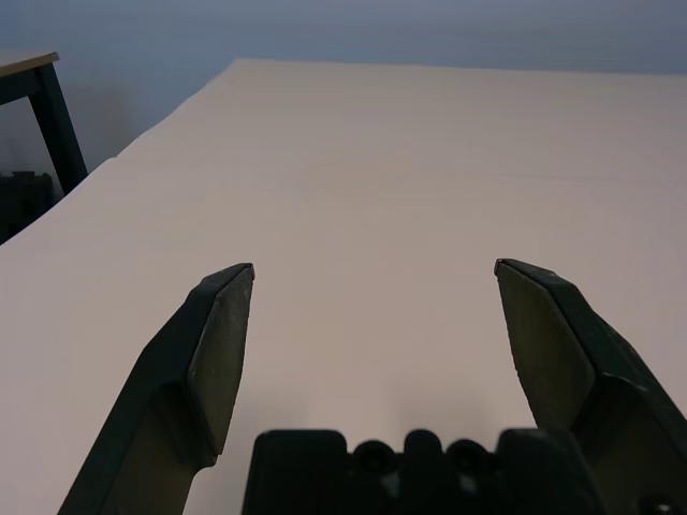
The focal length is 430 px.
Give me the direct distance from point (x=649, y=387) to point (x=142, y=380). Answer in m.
That's roughly 0.088m.
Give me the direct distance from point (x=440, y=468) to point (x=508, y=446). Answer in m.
That's roughly 0.011m.
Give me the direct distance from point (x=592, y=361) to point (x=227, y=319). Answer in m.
That's roughly 0.076m.
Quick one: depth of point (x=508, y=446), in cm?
The camera is 6.1cm from point (x=508, y=446).
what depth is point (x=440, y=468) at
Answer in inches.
Somewhere near 2.3in.
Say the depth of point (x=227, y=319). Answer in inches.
It's 3.9in away.
